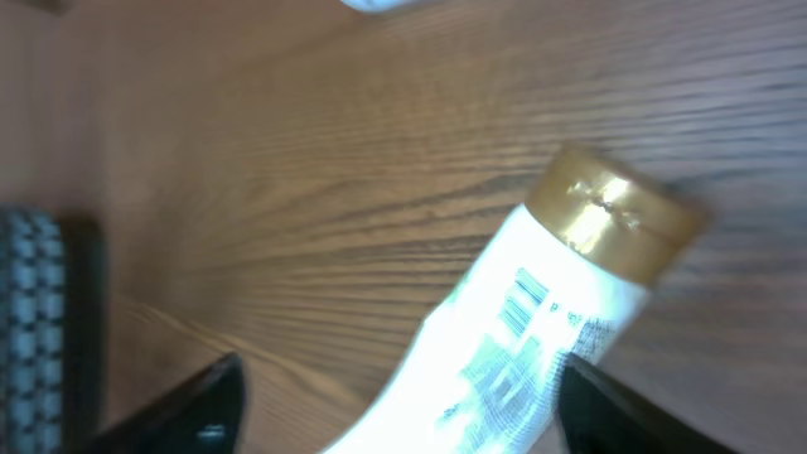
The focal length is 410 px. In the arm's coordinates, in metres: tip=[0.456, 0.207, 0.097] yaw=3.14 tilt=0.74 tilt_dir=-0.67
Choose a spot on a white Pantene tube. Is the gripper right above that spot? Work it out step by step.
White Pantene tube: at (545, 302)
Where the gripper would land: (498, 326)
Error right in the picture ≈ 0.016 m
Error up in the picture ≈ 0.011 m
Picture right, in the arm's axes = (cos(yaw), sin(yaw)) = (cos(3.14), sin(3.14)) = (-1.000, 0.002)
Picture up, in the arm's axes = (-sin(yaw), cos(yaw)) = (-0.002, -1.000)
Move = error right * picture right + error up * picture up = 0.016 * (-1.000, 0.002) + 0.011 * (-0.002, -1.000) = (-0.016, -0.011) m
Target = tip + move = (0.456, 0.207) + (-0.016, -0.011) = (0.440, 0.196) m
Length of the move = sqrt((-0.016)^2 + (-0.011)^2) = 0.019 m
Lined up (within 0.02 m)? 0.019 < 0.02, so yes
